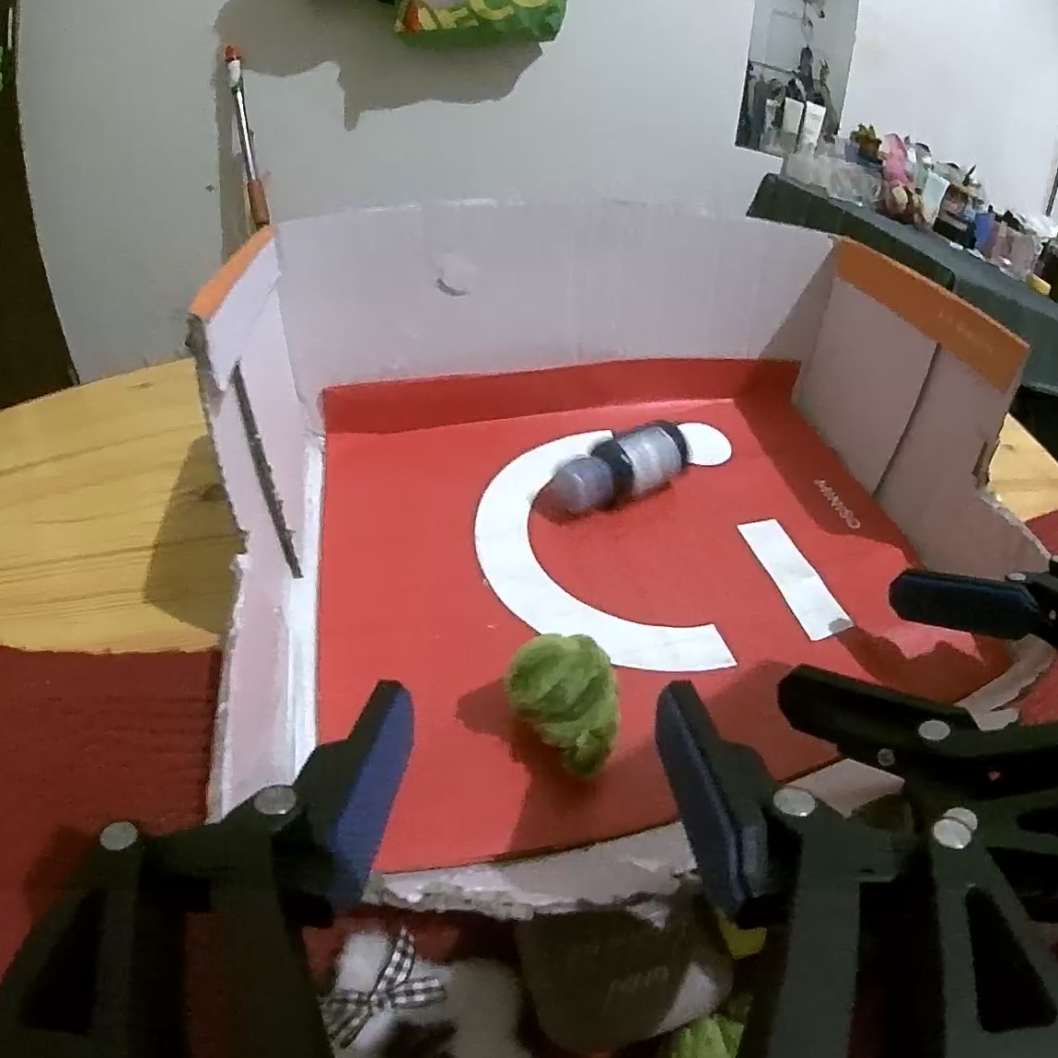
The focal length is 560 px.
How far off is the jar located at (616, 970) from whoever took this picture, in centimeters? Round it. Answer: 10cm
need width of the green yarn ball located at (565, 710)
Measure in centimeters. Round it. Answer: 3cm
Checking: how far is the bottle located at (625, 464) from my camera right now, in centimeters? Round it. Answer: 21cm
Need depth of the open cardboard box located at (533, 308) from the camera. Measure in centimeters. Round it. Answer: 22cm
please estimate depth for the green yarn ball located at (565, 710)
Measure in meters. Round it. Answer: 0.13m
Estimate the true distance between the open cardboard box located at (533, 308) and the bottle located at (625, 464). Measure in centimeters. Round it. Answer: 8cm
